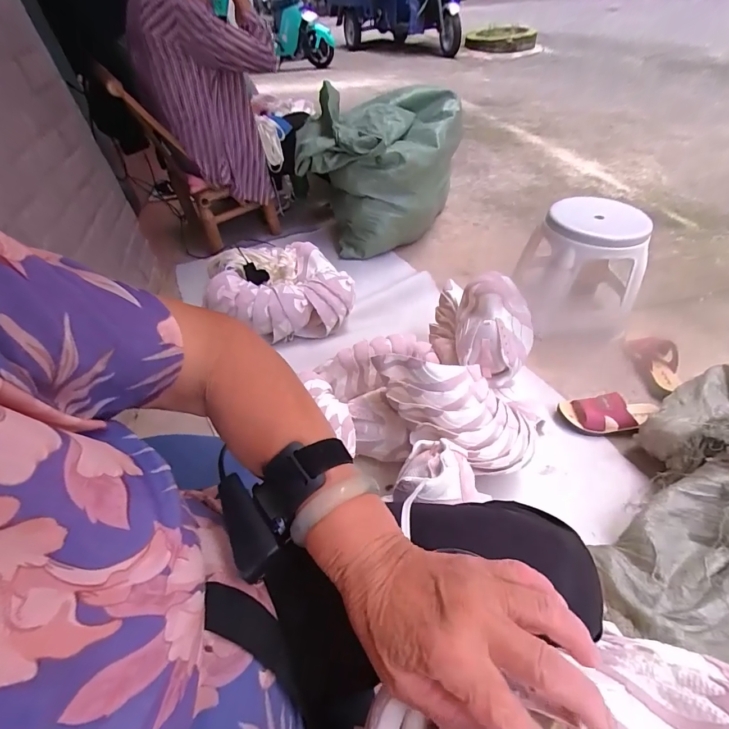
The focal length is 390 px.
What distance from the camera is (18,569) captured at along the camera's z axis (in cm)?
15.2

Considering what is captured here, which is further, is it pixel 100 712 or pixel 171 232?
pixel 171 232

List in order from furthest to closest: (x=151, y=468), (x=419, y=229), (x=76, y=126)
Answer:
(x=419, y=229), (x=76, y=126), (x=151, y=468)

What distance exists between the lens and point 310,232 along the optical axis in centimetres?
151.0

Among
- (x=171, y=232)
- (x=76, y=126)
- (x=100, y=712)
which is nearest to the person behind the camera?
(x=100, y=712)

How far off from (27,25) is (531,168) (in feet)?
6.616

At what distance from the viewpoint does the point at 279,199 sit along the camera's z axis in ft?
5.336

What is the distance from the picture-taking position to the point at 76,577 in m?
0.164

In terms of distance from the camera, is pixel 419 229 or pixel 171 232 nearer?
pixel 419 229

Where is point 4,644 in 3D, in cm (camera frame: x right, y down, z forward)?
(-13.4, 10.4, 14.4)

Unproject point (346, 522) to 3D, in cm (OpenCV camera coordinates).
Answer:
(-1.1, 9.7, 23.7)

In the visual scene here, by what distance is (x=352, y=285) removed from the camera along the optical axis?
1.092 m

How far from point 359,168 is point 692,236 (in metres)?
1.330

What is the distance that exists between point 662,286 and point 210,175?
62.39 inches

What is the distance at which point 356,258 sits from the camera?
4.602 feet

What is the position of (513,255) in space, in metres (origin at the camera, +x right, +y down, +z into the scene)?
(0.557, -0.408, 1.440)

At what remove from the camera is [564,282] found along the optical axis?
1.022m

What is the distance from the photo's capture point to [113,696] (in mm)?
161

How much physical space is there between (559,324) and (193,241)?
1.469 m

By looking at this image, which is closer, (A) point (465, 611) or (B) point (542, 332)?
(A) point (465, 611)

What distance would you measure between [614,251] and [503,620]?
38.48 inches

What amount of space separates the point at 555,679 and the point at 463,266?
1.486 metres

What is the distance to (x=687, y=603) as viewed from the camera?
0.621 meters
